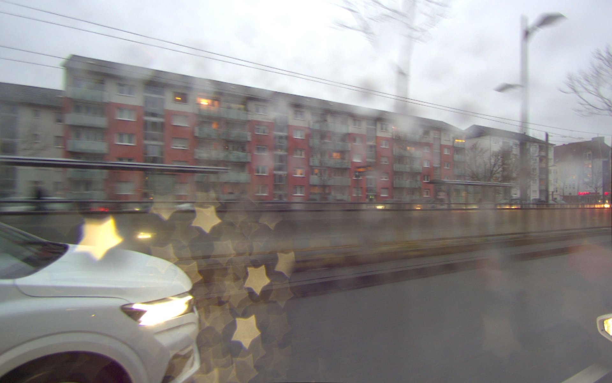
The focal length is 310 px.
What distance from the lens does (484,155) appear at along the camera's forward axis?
223 feet

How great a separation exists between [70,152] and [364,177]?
3844 cm

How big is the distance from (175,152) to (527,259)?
3698 centimetres

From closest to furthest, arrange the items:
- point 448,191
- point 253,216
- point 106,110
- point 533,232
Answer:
point 533,232
point 253,216
point 448,191
point 106,110

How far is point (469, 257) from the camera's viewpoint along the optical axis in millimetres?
6979

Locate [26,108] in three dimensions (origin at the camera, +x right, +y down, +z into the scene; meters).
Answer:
(-31.31, -9.16, 34.87)

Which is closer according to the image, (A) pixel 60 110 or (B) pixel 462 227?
(B) pixel 462 227

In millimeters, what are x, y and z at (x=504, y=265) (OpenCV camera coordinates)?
(4156, 1460, 6648)

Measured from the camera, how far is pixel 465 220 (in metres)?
7.90

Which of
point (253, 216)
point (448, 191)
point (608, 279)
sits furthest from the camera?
point (448, 191)

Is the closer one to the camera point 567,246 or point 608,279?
point 608,279

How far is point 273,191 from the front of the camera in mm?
43421

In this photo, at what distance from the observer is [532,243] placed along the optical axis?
8733 millimetres

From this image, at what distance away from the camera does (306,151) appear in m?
45.7

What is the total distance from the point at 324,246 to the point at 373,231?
1.16m

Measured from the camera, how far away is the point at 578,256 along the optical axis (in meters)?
7.65

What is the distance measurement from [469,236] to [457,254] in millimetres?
1389

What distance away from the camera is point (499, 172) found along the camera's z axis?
204 ft

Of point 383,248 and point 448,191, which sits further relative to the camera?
point 448,191

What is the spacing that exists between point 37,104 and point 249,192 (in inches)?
1001

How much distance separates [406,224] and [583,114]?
13013 millimetres

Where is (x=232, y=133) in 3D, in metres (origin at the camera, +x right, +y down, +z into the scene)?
(-9.75, -7.45, 40.50)

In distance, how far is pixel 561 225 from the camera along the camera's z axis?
10.4m
